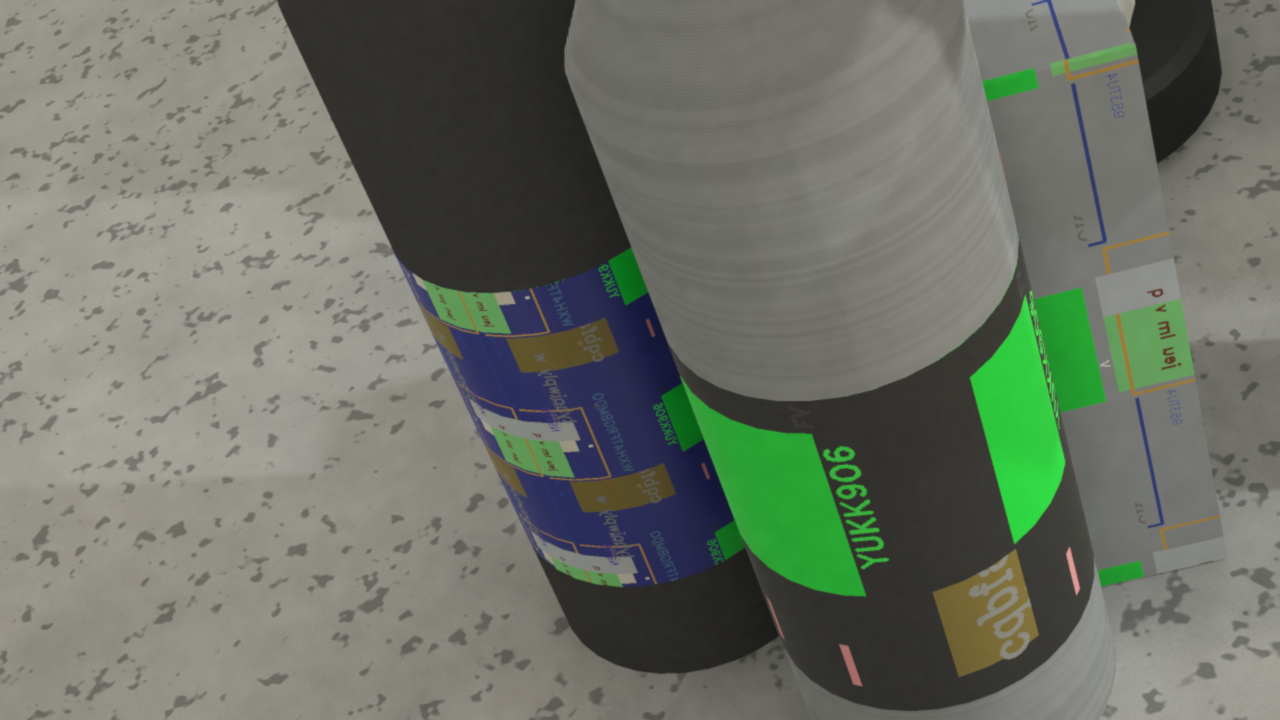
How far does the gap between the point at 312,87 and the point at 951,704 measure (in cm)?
48.2

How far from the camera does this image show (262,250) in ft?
2.98

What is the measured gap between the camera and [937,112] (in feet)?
1.63

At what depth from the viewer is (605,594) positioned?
2.210 feet

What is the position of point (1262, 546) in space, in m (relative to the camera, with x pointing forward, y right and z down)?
(0.664, 0.176, 0.053)

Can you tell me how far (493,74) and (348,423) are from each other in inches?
11.52

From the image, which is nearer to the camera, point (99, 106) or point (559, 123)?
point (559, 123)

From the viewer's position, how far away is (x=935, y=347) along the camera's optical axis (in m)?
0.53

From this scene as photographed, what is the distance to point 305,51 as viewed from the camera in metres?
0.56

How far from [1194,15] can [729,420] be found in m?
0.32

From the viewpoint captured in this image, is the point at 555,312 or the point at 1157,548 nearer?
the point at 555,312

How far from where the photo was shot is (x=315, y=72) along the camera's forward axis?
0.57 metres

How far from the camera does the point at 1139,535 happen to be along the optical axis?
0.66 meters

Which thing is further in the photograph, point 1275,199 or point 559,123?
point 1275,199

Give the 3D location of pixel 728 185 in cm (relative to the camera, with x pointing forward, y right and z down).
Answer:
(49.1, 1.9, -3.7)

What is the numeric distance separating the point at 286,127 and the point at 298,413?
0.590 feet

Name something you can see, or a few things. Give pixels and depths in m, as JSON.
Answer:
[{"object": "box", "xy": [1101, 276], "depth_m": 0.592}]

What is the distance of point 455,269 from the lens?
592 millimetres
